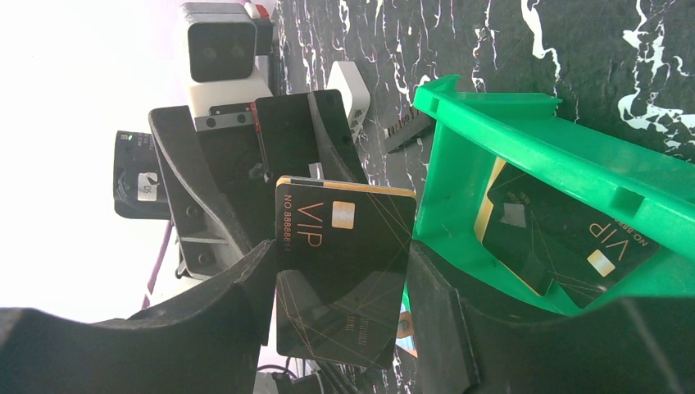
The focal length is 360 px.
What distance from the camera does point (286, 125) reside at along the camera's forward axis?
0.228 metres

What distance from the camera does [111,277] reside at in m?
0.862

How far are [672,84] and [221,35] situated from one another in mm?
226

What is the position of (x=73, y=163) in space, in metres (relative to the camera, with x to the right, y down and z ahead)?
(-0.647, -0.087, 0.828)

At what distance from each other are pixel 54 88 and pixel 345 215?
988 millimetres

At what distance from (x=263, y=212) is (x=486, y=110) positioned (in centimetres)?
13.6

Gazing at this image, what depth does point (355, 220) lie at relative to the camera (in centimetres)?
13.6

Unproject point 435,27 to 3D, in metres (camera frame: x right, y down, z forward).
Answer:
(0.067, -0.133, 0.271)

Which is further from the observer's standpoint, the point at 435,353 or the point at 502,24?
the point at 502,24

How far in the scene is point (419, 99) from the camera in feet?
0.560

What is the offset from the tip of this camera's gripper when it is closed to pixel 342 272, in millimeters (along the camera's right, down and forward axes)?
(0, 10, -4)

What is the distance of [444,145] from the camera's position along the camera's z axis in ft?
0.720

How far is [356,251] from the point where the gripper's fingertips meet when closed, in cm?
1.0

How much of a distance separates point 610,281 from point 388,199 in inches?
4.65

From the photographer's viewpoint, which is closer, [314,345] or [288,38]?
[314,345]

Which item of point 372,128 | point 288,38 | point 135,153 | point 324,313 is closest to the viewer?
point 324,313

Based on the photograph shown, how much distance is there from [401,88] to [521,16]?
13.5cm

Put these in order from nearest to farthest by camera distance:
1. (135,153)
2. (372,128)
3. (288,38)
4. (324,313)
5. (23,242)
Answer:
(324,313)
(135,153)
(372,128)
(288,38)
(23,242)

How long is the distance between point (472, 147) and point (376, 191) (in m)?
0.116

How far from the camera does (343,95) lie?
397 millimetres

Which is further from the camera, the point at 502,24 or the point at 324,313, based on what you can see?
the point at 502,24

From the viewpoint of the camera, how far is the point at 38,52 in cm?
79.3

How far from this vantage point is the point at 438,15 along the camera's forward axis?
0.267 metres

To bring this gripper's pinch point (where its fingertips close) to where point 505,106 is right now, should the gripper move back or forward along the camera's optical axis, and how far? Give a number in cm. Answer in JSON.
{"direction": "forward", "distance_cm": 2.1}

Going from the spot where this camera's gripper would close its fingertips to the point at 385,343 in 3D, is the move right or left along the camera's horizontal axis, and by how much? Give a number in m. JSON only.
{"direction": "right", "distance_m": 0.018}

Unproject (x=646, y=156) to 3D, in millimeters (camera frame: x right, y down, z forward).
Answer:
(120, -18, 141)

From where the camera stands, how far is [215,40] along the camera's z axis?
0.705ft
